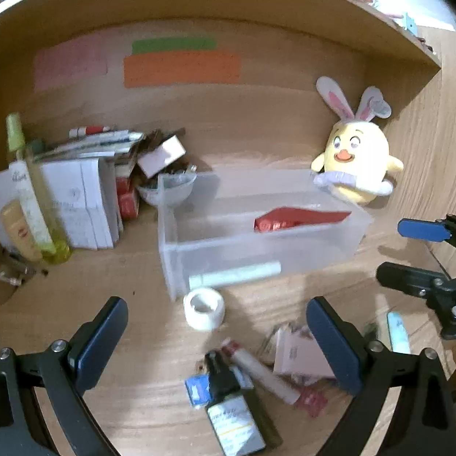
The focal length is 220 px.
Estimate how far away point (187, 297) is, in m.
0.211
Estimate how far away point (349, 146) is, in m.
0.351
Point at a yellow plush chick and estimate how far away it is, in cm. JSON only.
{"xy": [356, 164], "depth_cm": 34.6}
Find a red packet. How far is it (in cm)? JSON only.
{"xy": [294, 219], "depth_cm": 30.7}
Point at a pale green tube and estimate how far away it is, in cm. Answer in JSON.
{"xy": [236, 276], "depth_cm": 23.9}
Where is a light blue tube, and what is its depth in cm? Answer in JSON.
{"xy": [398, 332], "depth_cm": 16.9}
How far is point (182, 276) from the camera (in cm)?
21.5
